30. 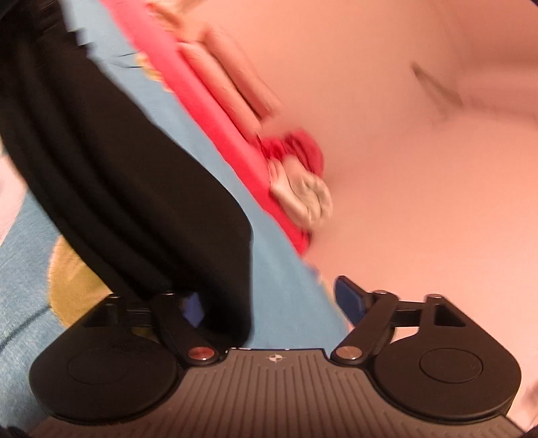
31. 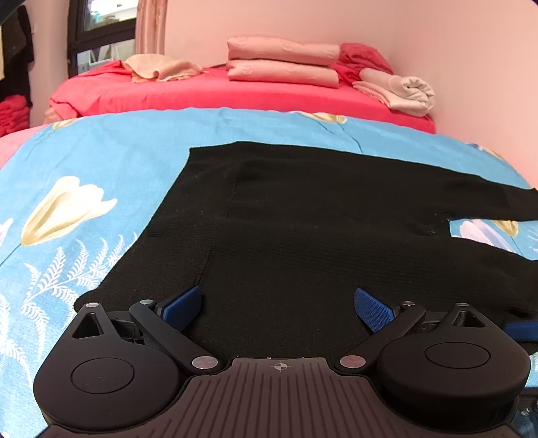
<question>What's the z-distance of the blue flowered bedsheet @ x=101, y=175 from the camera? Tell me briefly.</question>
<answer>0.9ft from the camera.</answer>
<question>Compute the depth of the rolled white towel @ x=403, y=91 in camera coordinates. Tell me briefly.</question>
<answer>Maybe 2.8ft.</answer>
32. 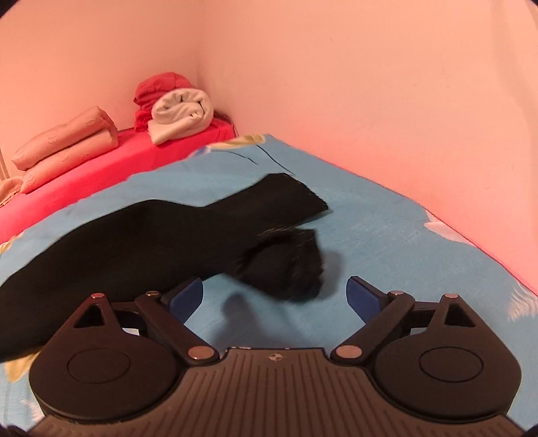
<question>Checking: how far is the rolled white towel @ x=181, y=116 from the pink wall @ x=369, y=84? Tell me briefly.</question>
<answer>Just about 2.3ft.</answer>
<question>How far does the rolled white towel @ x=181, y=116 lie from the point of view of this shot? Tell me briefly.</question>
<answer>2.6ft, roughly.</answer>
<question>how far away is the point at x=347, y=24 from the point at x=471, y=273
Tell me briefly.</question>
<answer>About 1.3ft, straight-line.</answer>
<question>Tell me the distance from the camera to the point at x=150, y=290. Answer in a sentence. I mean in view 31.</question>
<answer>The point at x=150, y=290 sits about 0.4ft away.</answer>
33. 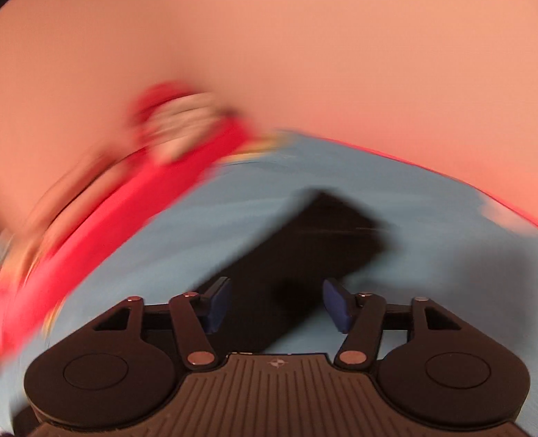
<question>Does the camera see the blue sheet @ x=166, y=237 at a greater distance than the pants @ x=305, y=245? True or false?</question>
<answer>true</answer>
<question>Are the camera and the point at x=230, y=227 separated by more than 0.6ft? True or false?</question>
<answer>true</answer>
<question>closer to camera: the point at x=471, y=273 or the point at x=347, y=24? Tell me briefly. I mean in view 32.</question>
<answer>Going with the point at x=471, y=273.</answer>
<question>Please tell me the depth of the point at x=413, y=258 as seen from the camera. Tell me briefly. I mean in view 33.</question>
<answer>Looks like 0.6ft.</answer>
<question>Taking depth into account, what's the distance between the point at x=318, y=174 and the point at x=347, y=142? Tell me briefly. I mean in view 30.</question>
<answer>Somewhere around 1.1ft.</answer>
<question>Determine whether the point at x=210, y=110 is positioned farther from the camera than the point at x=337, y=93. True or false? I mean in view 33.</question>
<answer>true</answer>
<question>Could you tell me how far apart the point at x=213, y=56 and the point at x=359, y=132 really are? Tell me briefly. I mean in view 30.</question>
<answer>Estimated: 3.4ft.</answer>
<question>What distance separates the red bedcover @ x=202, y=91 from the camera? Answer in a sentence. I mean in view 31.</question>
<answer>The camera is 2.6ft from the red bedcover @ x=202, y=91.</answer>
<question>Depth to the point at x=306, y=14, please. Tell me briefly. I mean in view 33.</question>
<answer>1.1ft or so.</answer>
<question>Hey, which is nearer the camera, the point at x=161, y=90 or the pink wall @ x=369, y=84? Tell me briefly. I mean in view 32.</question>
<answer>The pink wall @ x=369, y=84.</answer>
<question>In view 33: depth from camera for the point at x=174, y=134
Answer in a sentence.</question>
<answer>That's 2.6ft.</answer>
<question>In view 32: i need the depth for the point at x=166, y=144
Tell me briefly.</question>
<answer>Roughly 2.7ft.</answer>
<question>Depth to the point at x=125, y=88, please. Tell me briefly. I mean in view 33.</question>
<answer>3.7ft, roughly.</answer>
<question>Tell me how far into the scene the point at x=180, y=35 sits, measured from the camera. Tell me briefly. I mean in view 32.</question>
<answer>Roughly 3.7ft.</answer>
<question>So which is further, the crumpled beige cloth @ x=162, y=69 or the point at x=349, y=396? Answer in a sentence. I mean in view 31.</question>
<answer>The crumpled beige cloth @ x=162, y=69 sits farther back.</answer>
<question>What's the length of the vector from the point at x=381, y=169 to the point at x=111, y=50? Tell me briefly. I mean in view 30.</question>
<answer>Roughly 4.4ft.</answer>
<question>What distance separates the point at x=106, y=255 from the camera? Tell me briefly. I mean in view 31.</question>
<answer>0.6ft from the camera.</answer>
